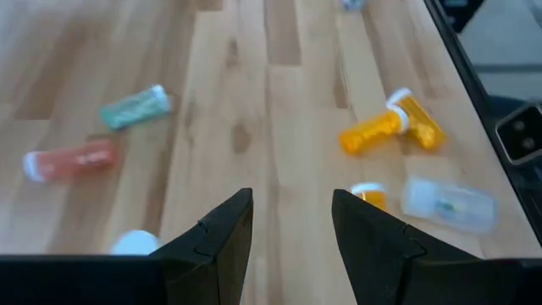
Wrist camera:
- The orange group near (372, 131) — how far ahead of the fingertips along the approach axis? A rough figure will do. Don't use digits.
- Sixteen centimetres
- Would a move to the left bring the gripper in line with the orange group near (372, 131)? Reply YES or NO.
- NO
